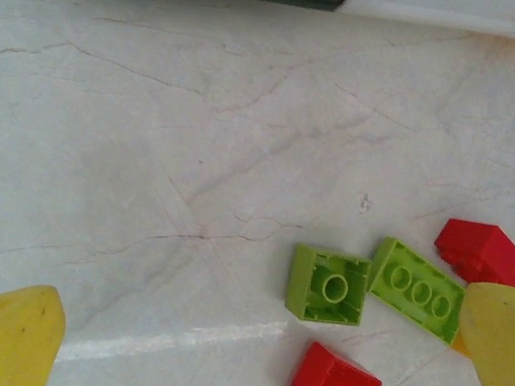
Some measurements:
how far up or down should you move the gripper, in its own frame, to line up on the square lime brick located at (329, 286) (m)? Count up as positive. -0.068
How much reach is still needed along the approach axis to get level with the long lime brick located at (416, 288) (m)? 0.093
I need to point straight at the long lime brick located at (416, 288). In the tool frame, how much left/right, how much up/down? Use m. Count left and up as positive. (-0.085, -0.086)
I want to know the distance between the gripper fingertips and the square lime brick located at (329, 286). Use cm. 10.7
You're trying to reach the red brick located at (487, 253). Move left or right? right
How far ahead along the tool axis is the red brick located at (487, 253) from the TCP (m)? 0.092
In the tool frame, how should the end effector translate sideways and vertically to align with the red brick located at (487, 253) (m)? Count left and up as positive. (-0.117, -0.062)
